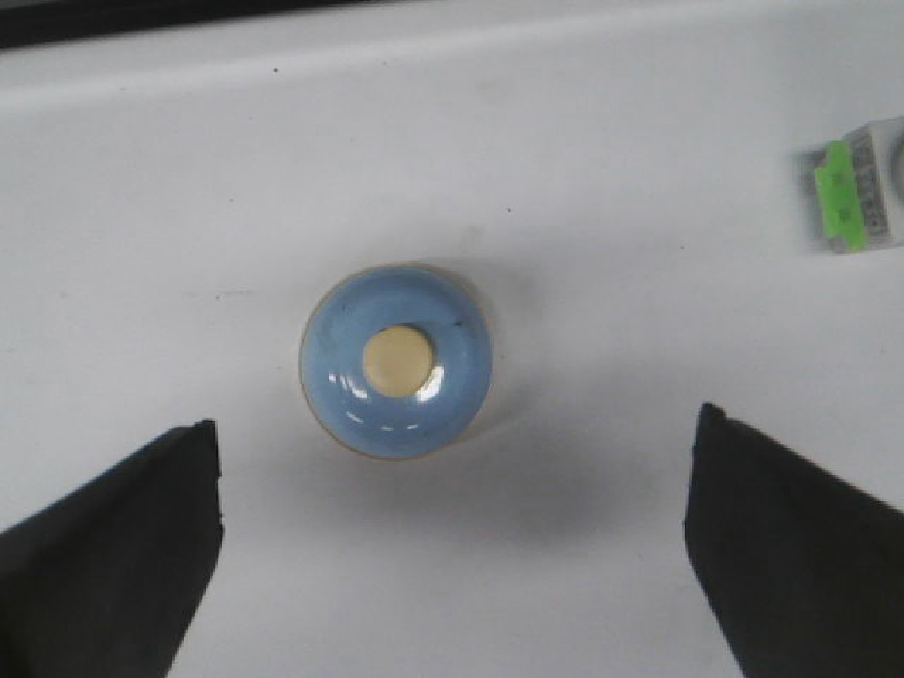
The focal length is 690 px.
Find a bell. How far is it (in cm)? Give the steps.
Position in the image: (397, 362)
Edge pixels: (396, 264), (396, 459)
Size in the image = 459 - 264 = 195 px
Actual size: about 5.9 cm
Depth = focal length * actual size / size in the image = 690 * 5.9 / 195 = 20.9 cm
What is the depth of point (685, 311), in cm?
25.2
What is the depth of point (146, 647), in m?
0.09
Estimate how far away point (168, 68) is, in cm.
24.2
